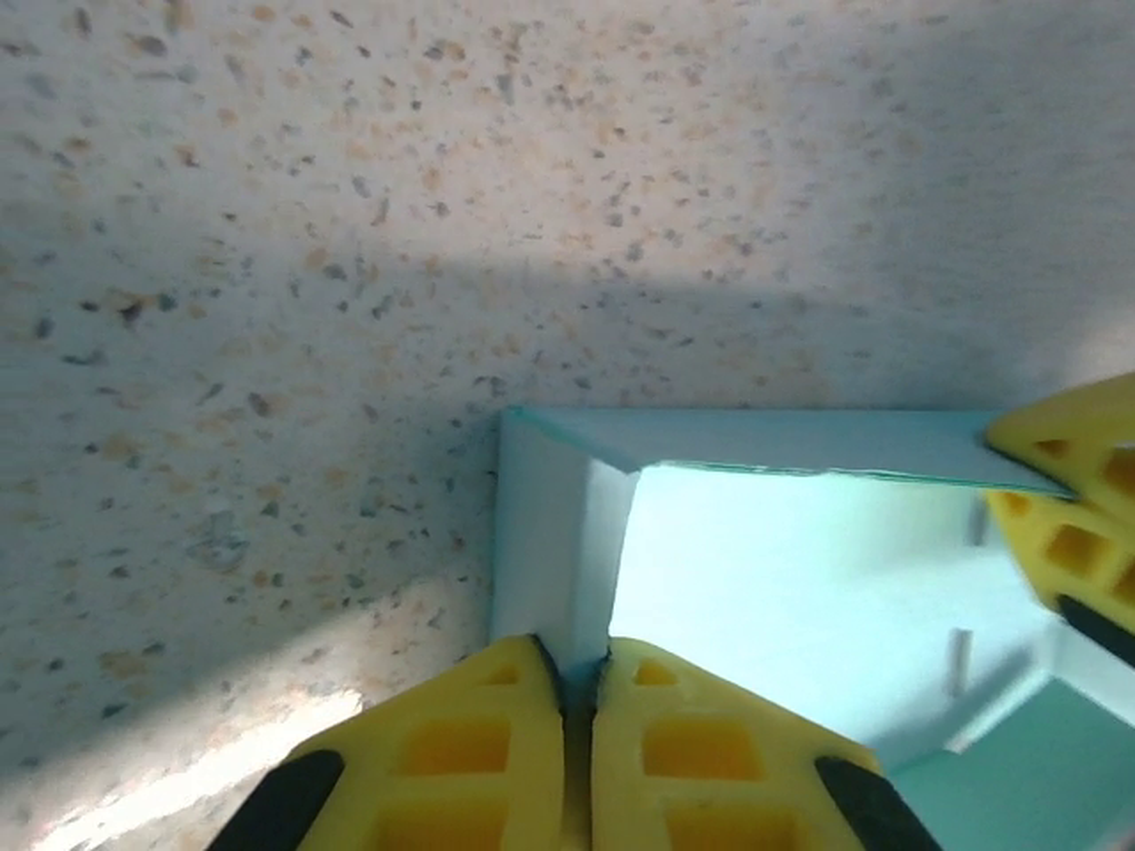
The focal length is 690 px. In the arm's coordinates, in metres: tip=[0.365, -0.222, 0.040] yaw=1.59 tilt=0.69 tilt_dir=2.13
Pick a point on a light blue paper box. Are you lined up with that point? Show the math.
Light blue paper box: at (813, 554)
Spot straight below the gripper: (486, 614)
Error right in the image ≈ 0.082 m
Error up in the image ≈ -0.005 m (as if seen from straight overhead; perspective puts the point's pixel above the landing spot)
Image right, in the arm's axes = (cos(yaw), sin(yaw)) = (cos(1.59), sin(1.59)) = (-0.019, 1.000)
Image up, in the arm's axes = (-sin(yaw), cos(yaw)) = (-1.000, -0.019)
Move = error right × image right + error up × image up = 0.082 × (-0.019, 1.000) + (-0.005) × (-1.000, -0.019) = (0.003, 0.082) m
New position = tip + move = (0.365, -0.222) + (0.003, 0.082) = (0.368, -0.140) m
Distance to move = √(0.003² + 0.082²) = 0.082 m
Lined up (within 0.02 m)? 0.082 ≥ 0.02, so no
